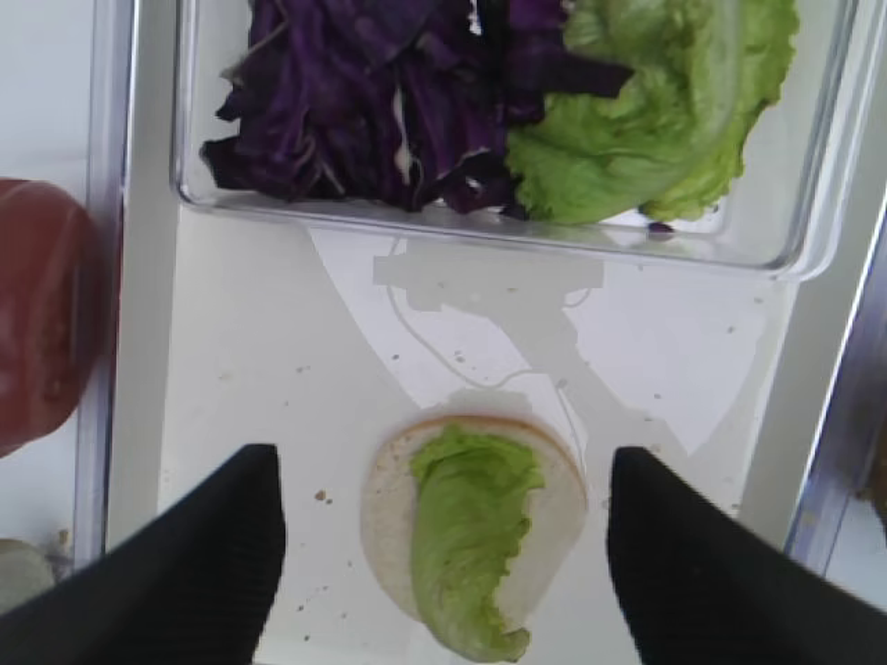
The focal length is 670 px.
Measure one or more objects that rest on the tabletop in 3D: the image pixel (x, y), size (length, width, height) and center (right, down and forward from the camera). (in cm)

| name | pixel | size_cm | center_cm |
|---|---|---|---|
| round bread slice | [557, 511] | [8.5, 8.4, 1.6] | [1.1, 7.3, 27.0] |

